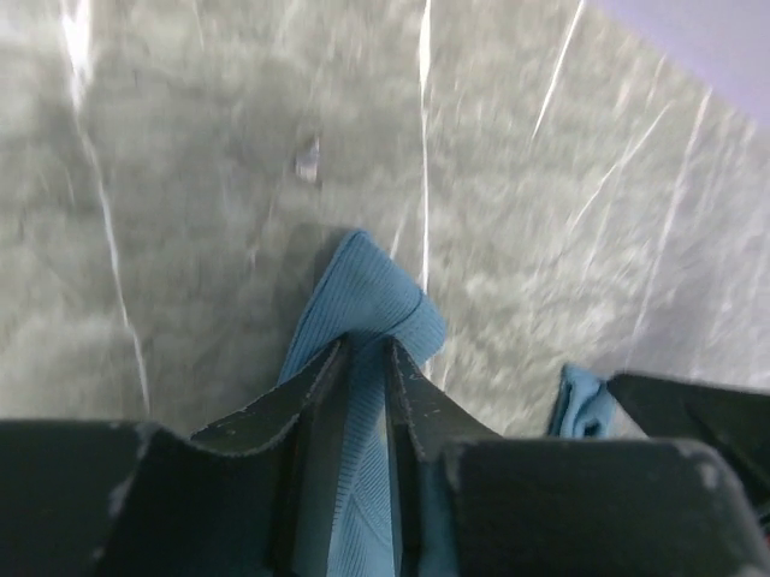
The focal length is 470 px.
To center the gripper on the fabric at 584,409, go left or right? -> right
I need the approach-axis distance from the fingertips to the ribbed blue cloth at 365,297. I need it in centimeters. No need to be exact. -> 1
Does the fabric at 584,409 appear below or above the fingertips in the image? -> below
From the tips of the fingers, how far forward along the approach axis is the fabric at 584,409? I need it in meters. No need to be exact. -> 0.03
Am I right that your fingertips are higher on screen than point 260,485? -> yes
